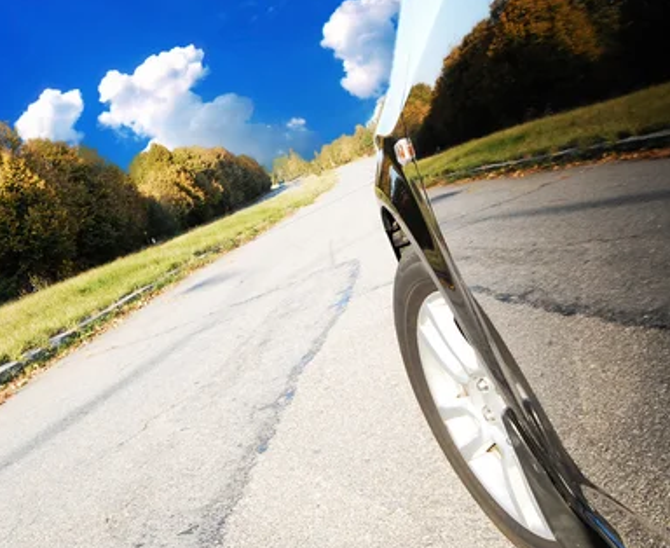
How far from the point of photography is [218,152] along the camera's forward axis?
62.7 meters

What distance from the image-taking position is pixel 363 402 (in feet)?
11.1

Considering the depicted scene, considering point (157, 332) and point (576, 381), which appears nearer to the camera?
point (576, 381)

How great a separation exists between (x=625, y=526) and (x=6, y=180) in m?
23.0

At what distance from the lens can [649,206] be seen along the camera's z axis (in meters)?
0.80

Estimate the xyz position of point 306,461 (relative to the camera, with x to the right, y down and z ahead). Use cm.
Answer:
(-14, 86, 288)

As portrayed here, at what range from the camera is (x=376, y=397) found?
3.40 metres

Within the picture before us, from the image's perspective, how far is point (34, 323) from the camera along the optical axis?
377 inches

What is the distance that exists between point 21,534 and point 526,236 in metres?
2.89

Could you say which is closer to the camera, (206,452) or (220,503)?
(220,503)

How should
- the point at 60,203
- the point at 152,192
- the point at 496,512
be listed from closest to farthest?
the point at 496,512 → the point at 60,203 → the point at 152,192

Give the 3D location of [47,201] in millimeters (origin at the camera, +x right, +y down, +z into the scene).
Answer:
(-10722, -2698, 21541)

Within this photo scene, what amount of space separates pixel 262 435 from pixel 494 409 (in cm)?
182

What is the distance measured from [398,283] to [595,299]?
127cm

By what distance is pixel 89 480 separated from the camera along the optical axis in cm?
336

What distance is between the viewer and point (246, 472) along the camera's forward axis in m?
2.93

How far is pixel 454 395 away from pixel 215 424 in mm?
1993

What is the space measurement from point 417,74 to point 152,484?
8.01 feet

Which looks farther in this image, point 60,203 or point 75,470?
point 60,203

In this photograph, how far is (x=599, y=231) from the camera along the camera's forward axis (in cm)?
91

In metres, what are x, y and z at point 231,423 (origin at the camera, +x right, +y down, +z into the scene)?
(-0.62, 0.87, 3.59)

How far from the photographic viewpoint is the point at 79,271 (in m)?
24.2

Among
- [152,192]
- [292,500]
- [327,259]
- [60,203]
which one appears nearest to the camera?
[292,500]
